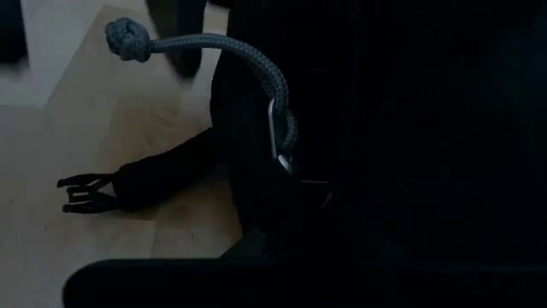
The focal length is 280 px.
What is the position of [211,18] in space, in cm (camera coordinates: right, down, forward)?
(-6.7, -14.4, 29.0)

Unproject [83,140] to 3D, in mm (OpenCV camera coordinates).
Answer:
(-126, -10, 180)

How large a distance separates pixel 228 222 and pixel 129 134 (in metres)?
0.093

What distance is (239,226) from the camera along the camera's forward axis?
6.66 inches

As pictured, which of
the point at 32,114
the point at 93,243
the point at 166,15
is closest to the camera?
the point at 166,15

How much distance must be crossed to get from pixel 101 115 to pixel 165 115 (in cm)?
4.3

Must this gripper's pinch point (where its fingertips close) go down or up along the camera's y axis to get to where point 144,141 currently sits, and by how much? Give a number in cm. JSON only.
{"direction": "up", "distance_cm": 2.8}

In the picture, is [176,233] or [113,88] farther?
[113,88]

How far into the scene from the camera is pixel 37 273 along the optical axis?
0.439 feet

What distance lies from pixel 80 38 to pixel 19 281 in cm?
19.3

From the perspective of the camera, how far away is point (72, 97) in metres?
0.197

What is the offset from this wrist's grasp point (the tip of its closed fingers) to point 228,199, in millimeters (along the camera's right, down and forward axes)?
(-41, 10, 69)

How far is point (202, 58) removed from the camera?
0.252 m

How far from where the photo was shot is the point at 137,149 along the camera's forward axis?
185 mm

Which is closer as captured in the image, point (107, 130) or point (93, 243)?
point (93, 243)

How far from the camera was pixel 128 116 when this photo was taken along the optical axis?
0.650 feet

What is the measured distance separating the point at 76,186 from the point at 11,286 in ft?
0.177

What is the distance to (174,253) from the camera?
0.152 meters

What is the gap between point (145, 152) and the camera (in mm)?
185

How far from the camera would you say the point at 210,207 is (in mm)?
173

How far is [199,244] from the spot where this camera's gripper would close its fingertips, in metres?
0.080

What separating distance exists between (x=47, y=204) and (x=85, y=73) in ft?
0.363

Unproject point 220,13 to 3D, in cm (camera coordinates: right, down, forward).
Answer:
(-5.9, -15.4, 29.9)

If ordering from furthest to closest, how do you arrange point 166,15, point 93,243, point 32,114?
point 32,114, point 93,243, point 166,15

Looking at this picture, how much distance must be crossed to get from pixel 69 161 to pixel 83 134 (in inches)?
0.84
